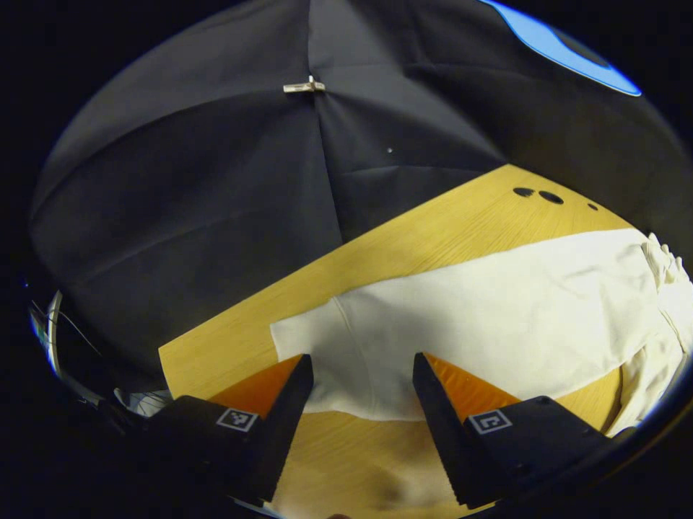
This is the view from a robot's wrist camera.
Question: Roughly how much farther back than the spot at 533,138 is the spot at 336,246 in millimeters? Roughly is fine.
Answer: 336

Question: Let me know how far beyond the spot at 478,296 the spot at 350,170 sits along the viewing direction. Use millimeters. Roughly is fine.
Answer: 352

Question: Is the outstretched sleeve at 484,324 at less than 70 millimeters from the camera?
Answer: no

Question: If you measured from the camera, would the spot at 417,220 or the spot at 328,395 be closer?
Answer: spot at 328,395

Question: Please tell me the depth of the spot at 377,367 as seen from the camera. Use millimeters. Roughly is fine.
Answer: 145

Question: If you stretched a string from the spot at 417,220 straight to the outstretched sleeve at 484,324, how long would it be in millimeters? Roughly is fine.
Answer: 174

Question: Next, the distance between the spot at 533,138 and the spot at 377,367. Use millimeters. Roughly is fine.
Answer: 572

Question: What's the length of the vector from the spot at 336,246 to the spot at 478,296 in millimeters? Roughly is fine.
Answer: 496

